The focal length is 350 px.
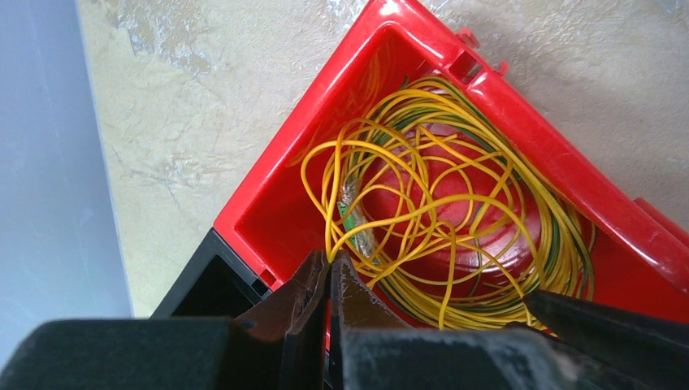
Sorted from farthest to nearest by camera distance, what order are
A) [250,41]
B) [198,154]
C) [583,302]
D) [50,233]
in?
[50,233] > [198,154] > [250,41] > [583,302]

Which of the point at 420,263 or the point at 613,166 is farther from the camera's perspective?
the point at 420,263

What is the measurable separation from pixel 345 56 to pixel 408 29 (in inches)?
0.83

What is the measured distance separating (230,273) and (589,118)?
181 mm

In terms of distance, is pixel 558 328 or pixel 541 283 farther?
pixel 541 283

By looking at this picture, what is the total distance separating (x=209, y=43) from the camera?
0.721 feet

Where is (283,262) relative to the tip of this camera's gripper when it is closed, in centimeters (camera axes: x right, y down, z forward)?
(-2.1, 0.3, 0.5)

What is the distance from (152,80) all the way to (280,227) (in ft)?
0.555

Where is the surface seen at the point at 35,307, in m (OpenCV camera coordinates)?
(-0.293, 0.102, 0.322)

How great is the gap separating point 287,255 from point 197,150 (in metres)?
0.139

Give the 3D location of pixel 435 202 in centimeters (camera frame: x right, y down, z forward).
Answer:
(4.0, 0.2, 16.3)

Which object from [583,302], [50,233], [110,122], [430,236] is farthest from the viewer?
[50,233]

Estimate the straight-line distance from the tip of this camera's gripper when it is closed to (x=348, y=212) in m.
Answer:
0.041

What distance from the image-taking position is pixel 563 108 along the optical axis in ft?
0.516

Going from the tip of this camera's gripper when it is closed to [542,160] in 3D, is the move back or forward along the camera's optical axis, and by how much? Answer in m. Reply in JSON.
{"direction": "back", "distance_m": 0.051}

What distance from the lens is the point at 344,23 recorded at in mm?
183

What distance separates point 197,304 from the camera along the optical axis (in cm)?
19.3

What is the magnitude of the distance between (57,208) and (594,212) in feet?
1.323

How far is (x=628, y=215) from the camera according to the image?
3.68 inches

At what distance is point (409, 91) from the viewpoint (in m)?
0.146

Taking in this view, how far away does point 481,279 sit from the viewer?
0.186m

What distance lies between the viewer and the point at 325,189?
17.0 cm

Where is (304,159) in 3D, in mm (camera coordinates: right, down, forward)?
(-18, -16, 142)

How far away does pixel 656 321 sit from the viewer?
96 millimetres

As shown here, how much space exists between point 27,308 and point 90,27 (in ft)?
0.844

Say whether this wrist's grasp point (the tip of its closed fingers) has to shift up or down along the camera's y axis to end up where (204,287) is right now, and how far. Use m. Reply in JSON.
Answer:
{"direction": "down", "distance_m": 0.021}

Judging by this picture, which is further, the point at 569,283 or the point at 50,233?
the point at 50,233
